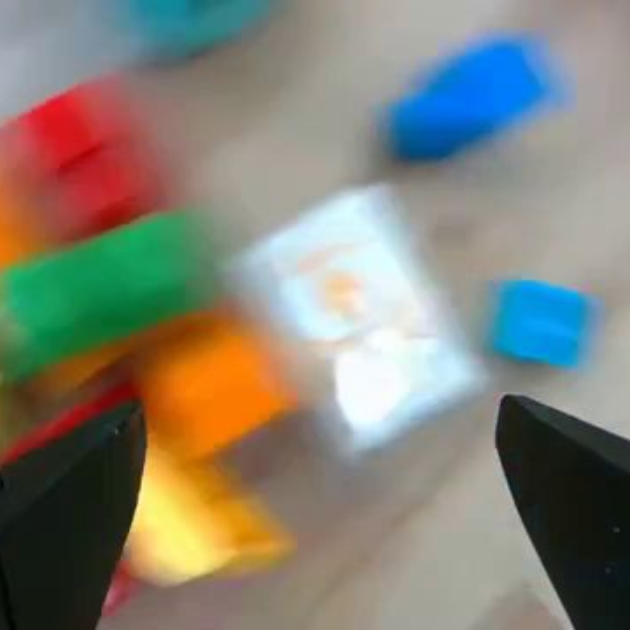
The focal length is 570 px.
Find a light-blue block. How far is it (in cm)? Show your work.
Position in the image: (546, 314)
Opposite edges: (538, 360), (551, 286)
Apparent size = sqrt((551 - 538)**2 + (360 - 286)**2) = 75 px
True size ~ 3.1 cm
Depth = focal length * true size / apparent size = 570 * 3.1 / 75 = 23.6 cm
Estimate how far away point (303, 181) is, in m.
0.239
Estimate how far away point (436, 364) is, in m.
0.224
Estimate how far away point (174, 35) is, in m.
0.213
